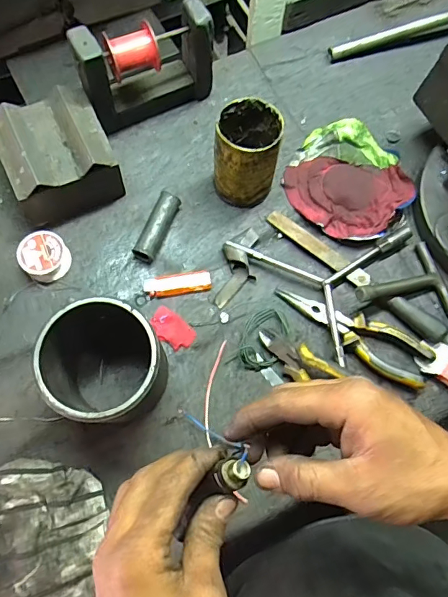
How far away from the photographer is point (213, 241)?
0.589 m

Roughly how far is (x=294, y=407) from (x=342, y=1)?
0.694 meters

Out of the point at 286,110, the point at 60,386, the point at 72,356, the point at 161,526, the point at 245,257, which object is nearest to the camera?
the point at 161,526

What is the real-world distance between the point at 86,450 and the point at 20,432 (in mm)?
79

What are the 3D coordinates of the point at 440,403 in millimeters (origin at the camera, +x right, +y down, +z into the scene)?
(252, 122, 532)

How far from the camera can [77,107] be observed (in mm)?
541

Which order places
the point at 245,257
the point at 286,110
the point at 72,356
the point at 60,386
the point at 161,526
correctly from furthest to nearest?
the point at 286,110 > the point at 245,257 > the point at 72,356 > the point at 60,386 > the point at 161,526

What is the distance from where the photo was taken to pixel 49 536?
0.472m

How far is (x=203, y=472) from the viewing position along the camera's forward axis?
0.298 m

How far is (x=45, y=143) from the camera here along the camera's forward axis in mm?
531

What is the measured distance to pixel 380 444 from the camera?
0.253m

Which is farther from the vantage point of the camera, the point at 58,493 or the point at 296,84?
the point at 296,84

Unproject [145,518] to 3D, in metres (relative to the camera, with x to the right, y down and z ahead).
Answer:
(-0.046, 0.130, 0.269)

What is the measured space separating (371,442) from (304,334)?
0.303 m

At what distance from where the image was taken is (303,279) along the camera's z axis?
570 mm

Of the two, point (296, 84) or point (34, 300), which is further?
point (296, 84)

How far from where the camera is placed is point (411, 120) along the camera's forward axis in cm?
65.7

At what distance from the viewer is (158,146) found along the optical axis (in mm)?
630

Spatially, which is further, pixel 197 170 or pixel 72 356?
pixel 197 170

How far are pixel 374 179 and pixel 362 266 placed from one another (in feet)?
0.409

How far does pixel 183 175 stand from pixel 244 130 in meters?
0.103

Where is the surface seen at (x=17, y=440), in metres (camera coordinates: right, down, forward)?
(-0.232, 0.160, 0.513)

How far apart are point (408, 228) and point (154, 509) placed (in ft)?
1.509
